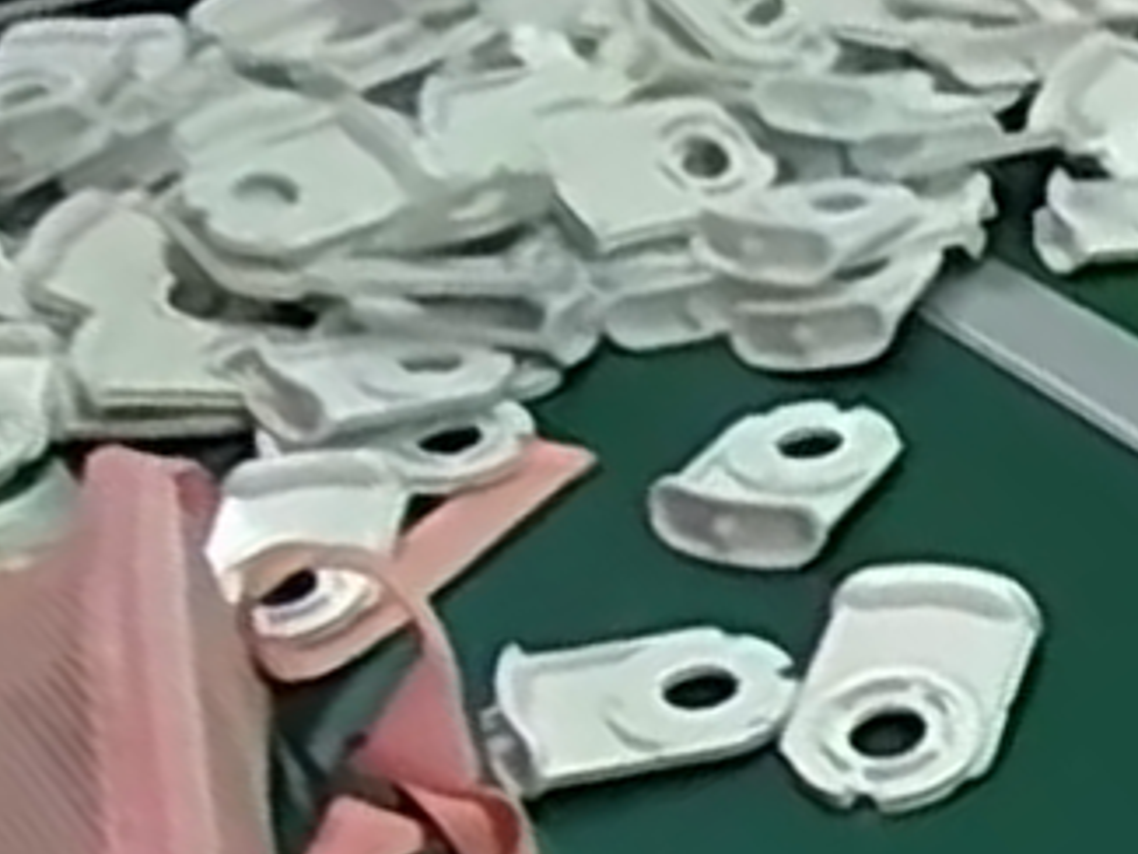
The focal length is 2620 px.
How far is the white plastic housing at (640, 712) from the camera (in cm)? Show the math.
Endpoints: (482, 727), (797, 692)
Actual size ≈ 8.7 cm
Size in the image = √((797 − 482)² + (727 − 692)²) = 317 px
Distance from the camera = focal length × actual size / size in the image = 2620 × 8.7 / 317 = 71.9 cm
